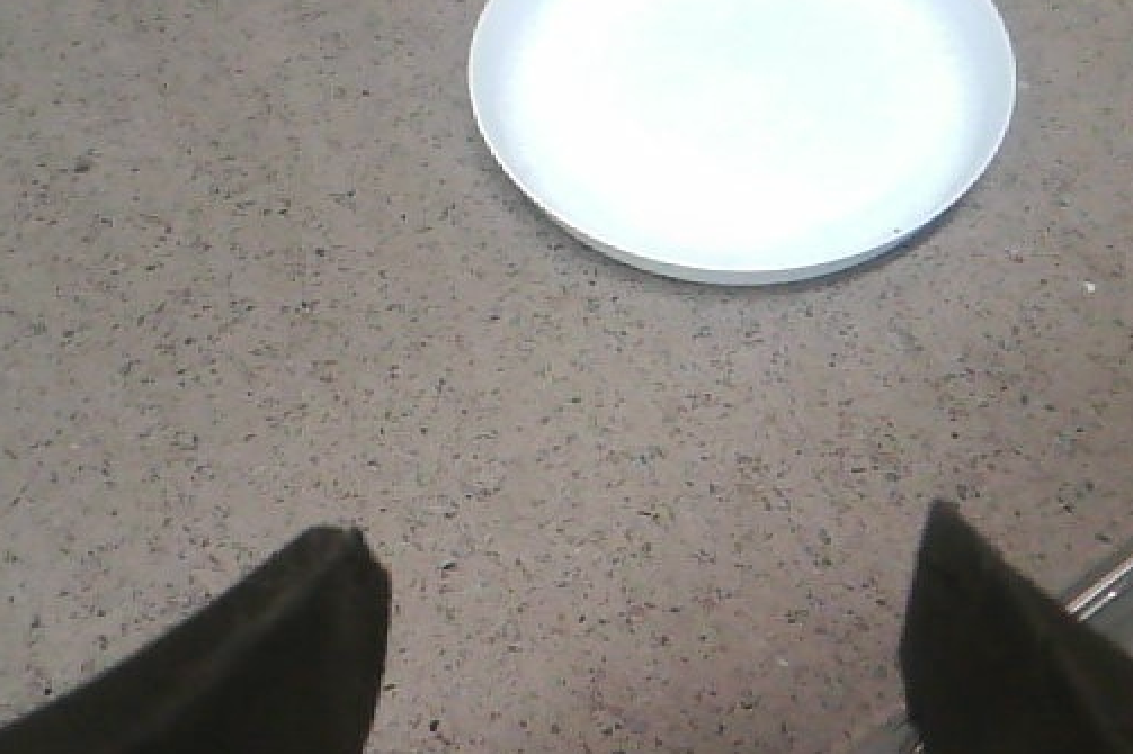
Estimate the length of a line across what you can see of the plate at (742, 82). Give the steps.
Actual size ≈ 18.2 cm
Opposite edges: (469, 84), (1014, 84)
Size in the image = 1014 - 469 = 545 px
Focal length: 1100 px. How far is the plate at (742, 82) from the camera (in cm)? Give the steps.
Distance = focal length × actual size / size in the image = 1100 × 18.2 / 545 = 36.7 cm
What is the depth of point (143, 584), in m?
0.298
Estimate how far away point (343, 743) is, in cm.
10.6
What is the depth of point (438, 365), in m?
0.332
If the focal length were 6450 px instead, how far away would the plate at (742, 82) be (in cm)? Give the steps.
Distance = focal length × actual size / size in the image = 6450 × 18.2 / 545 = 215.4 cm
